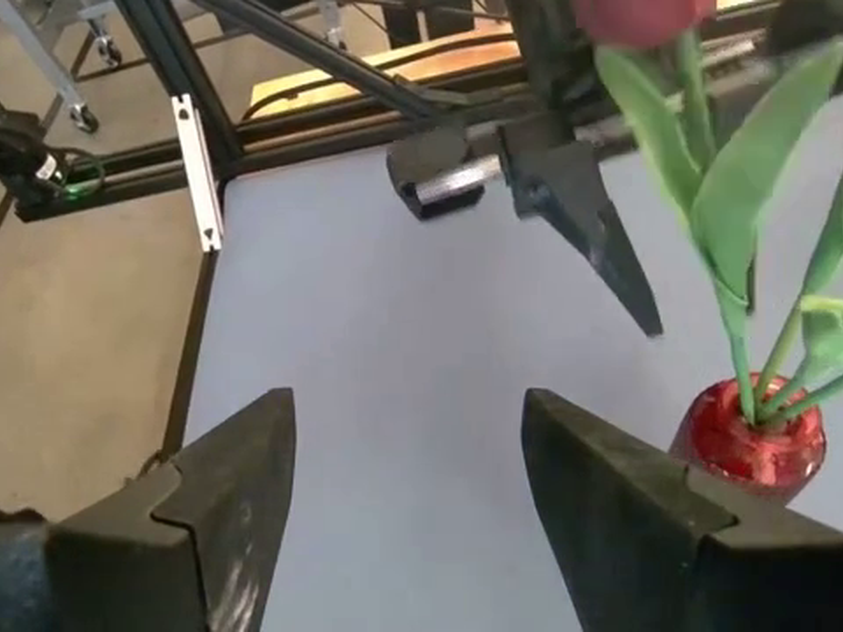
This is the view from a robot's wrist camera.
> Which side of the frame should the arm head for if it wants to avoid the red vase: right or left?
left
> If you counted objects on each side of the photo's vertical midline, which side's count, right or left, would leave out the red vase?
left
